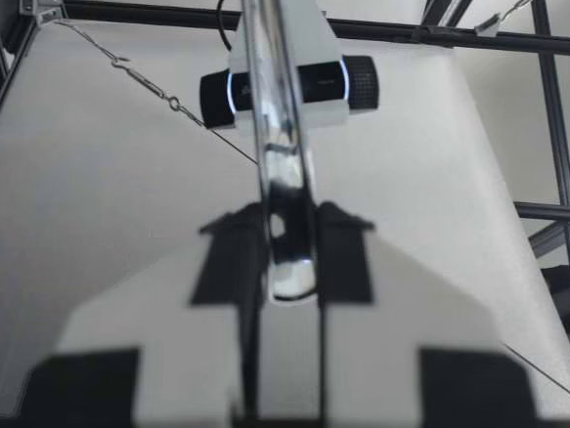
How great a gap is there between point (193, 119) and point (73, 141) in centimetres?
15.7

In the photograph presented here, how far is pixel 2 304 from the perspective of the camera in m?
0.644

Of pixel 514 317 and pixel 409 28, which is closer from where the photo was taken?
pixel 514 317

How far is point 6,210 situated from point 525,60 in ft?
8.357

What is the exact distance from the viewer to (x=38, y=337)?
2.062 feet

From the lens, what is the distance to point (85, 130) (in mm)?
821

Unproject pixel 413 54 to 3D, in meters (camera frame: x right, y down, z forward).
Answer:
(0.196, -0.245, 0.956)

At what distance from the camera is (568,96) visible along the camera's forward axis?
2747mm

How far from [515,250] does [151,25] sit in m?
0.632

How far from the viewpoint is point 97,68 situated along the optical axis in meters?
0.897

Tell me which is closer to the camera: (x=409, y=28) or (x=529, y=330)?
(x=529, y=330)

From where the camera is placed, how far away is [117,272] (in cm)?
69.2

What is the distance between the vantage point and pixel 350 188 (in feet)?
2.526

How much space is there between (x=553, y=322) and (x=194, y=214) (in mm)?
425

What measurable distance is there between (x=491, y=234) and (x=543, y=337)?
13.9 centimetres

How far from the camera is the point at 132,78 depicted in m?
0.894

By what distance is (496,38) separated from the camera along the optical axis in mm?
975

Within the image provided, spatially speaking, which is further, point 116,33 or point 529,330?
point 116,33

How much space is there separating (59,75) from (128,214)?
273 millimetres

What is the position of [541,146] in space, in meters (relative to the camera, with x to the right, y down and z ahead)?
(1.203, -0.320, 2.931)

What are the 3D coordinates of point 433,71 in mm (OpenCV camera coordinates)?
(221, -212, 931)
